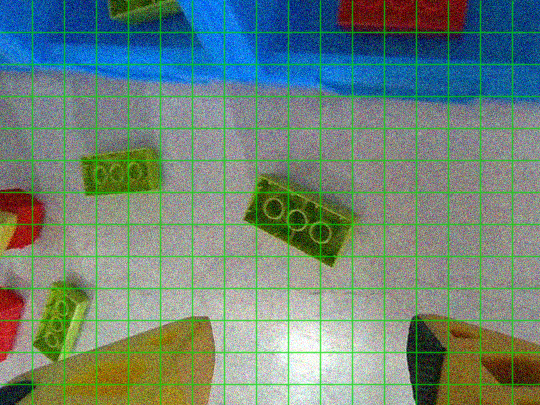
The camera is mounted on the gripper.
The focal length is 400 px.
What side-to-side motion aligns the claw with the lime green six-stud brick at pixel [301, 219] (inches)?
0.2in left
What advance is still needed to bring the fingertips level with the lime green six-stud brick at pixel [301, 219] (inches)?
5.6in
